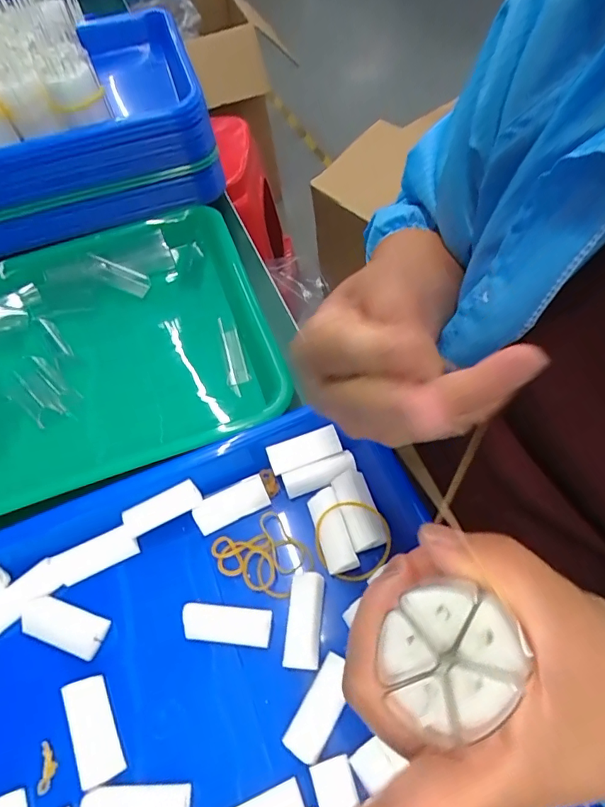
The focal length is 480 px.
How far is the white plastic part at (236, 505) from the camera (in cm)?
29.9
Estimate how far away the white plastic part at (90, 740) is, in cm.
23.7
